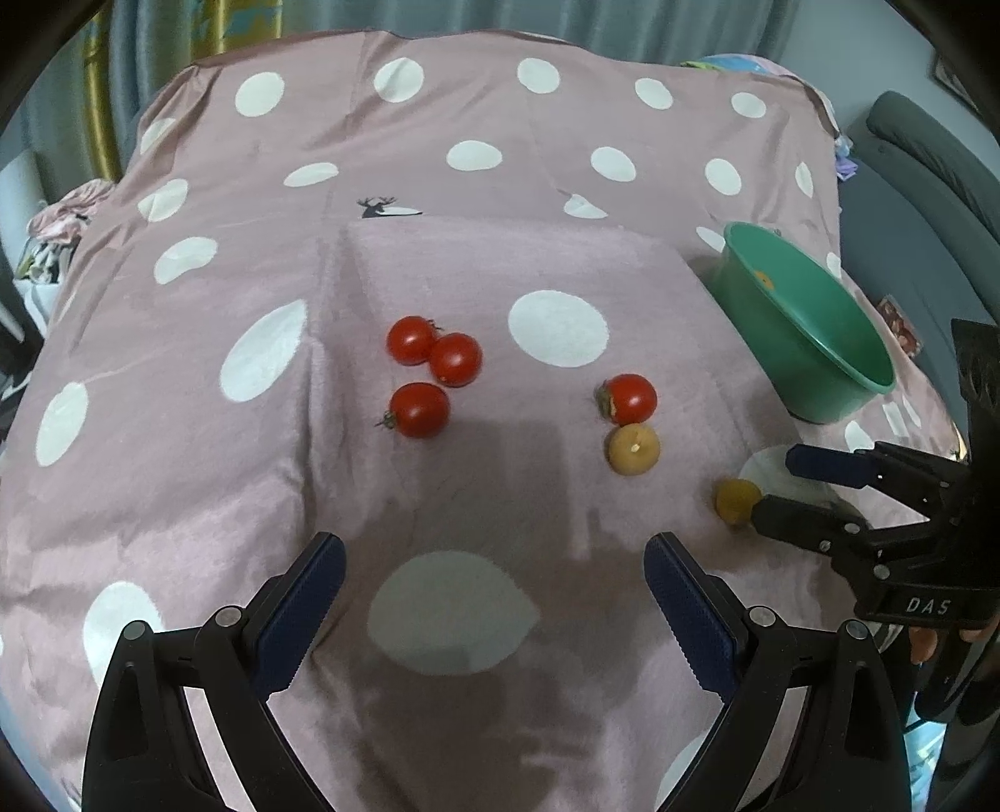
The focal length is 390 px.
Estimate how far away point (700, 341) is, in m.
0.237
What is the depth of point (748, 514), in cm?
16.9
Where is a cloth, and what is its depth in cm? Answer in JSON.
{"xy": [494, 661], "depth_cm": 11.3}
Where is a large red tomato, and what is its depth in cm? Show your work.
Pixel: (418, 413)
Endpoints: (390, 399), (447, 421)
Apparent size = sqrt((447 - 390)^2 + (421 - 399)^2) = 61 px
Real size ≈ 2.9 cm
Distance from the camera = focal length * real size / apparent size = 390 * 2.9 / 61 = 18.5 cm
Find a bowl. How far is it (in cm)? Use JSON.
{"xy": [824, 359], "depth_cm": 18.3}
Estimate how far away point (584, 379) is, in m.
0.227
